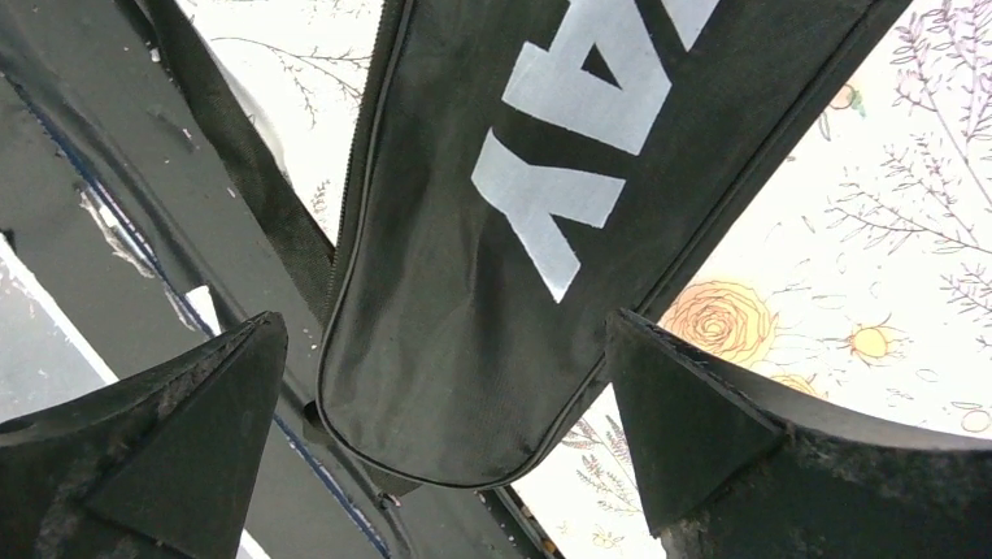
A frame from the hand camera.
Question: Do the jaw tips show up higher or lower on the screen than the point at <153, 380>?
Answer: higher

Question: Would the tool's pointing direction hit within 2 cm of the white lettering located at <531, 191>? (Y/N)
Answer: N

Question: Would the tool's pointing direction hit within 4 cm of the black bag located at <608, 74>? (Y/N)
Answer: N

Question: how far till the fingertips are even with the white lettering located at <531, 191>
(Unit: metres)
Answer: ~0.064 m

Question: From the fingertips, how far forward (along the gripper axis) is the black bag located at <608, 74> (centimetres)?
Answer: ~8.0 cm

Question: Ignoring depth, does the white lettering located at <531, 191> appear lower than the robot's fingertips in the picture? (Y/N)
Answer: N

